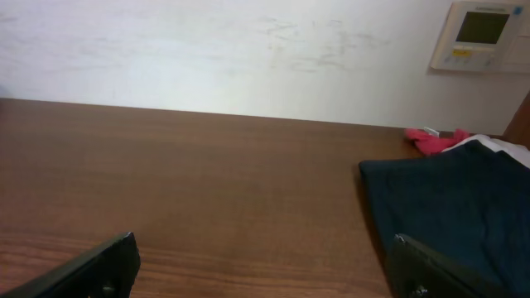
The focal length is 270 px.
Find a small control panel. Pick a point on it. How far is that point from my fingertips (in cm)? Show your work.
Where the fingertips would meet: at (262, 246), depth ≈ 9.5 cm
Small control panel: at (479, 33), depth ≈ 52.7 cm
Ahead = object depth - fingertip depth = 52.7 - 9.5 = 43.2 cm
Right of the fingertips ≈ 43.1 cm
Down from the fingertips ≈ -26.2 cm
Distance = √(ahead² + right² + down²) = √(43.2² + 43.1² + (-26.2)²) = 66.4 cm
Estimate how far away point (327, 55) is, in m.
0.557
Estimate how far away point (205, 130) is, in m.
0.547
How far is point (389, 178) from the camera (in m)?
0.400
